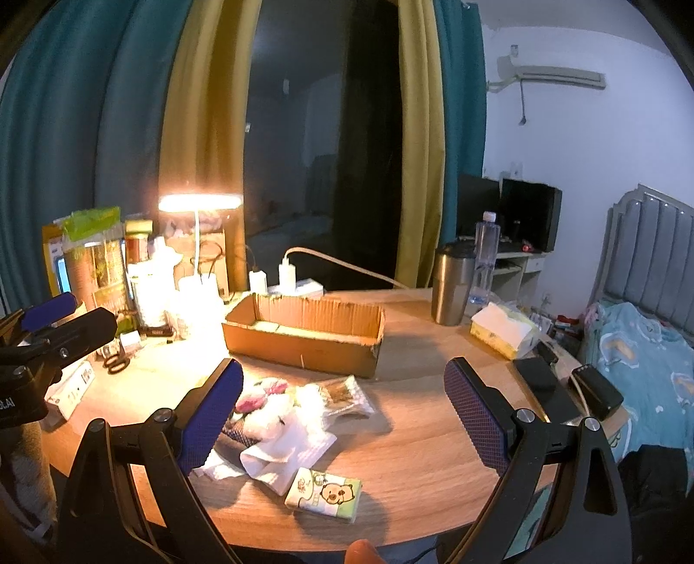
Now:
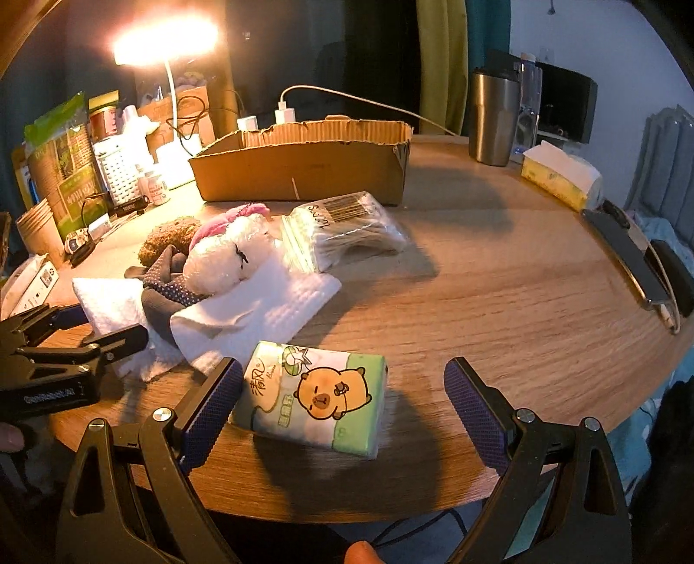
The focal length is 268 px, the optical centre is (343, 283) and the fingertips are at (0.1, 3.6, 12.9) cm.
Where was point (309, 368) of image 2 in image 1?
[326, 483]
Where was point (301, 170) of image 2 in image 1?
[307, 351]
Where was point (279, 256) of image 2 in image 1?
[301, 420]
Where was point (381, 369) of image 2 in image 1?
[359, 483]
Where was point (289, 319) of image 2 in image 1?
[310, 457]
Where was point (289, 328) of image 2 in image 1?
[310, 462]
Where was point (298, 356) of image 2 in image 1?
[321, 477]
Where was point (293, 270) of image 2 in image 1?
[309, 428]
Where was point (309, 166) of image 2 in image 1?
[313, 350]
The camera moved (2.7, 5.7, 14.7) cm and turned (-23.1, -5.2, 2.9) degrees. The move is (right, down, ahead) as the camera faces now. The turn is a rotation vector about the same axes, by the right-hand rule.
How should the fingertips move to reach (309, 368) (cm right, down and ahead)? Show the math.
In image 1: (326, 483)
Lens distortion: significant, but it mostly cancels in the depth
Without the rotation = (326, 483) rotated by (23.1, 5.2, -2.9) degrees = (357, 348)
Shift in x = 357 - 309 = 48 px
Pixels from centre = 357 - 343 = 14 px
Depth = (focal length * move right - pixels from centre * move ahead) / shift = (268 * 2.7 - 14 * 14.7) / 48 = (723.6 - 205.8) / 48 = 517.8 / 48 = 10.8 cm
Right of the camera = (x - centre x) * depth / focal length = (309 - 343) * 10.8 / 268 = -1.4 cm
Down from the camera = (y - centre y) * depth / focal length = (368 - 283) * 10.8 / 268 = 3.4 cm
Offset = (right, down, depth) - fingertips = (-1.4, 3.4, 10.8) - (0.1, 3.6, 12.9) = (-1.5, -0.2, -2.1) cm
If I closed now, would that point be between the fingertips? yes
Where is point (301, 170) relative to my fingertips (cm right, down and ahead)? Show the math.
In image 1: (307, 351)
Lens distortion: too large to triangulate
Depth by eye ~ 24.8 cm
Right of the camera ~ -4.2 cm
Down from the camera ~ -11.3 cm
Offset = (right, down, depth) - fingertips = (-4.2, -11.3, 24.8) - (0.1, 3.6, 12.9) = (-4.3, -14.9, 11.9) cm
If I closed now, would that point be between the fingertips? no
